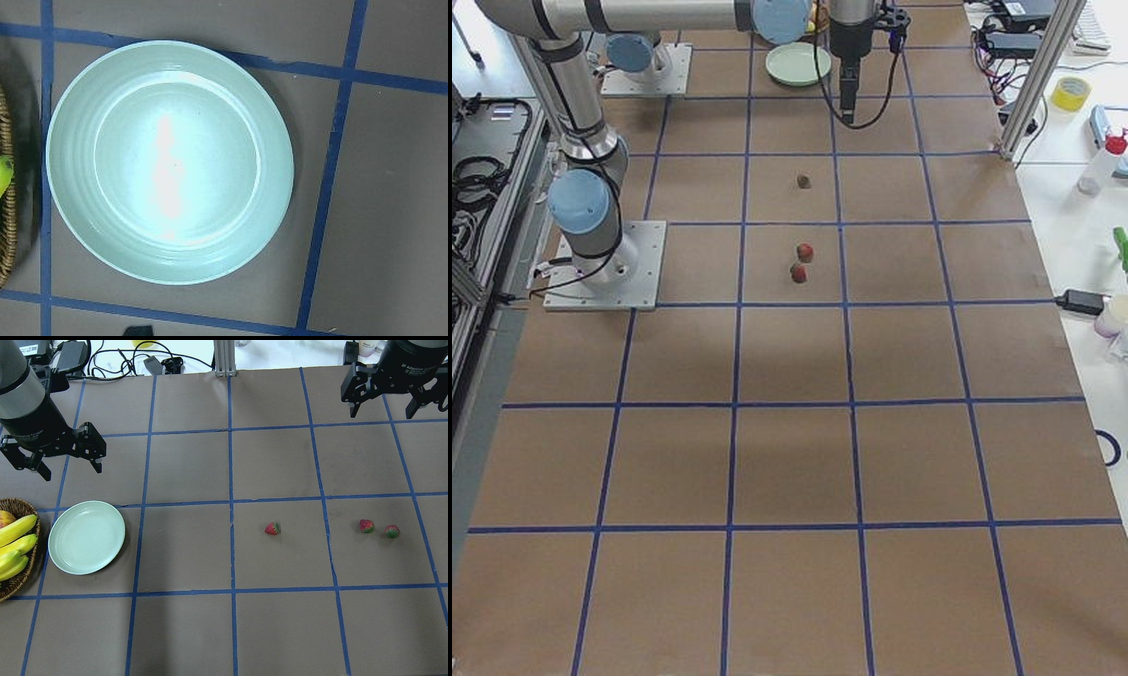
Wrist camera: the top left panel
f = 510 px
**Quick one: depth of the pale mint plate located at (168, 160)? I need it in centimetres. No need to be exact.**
around 42 centimetres

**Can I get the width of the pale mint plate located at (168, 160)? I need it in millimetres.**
around 196 millimetres

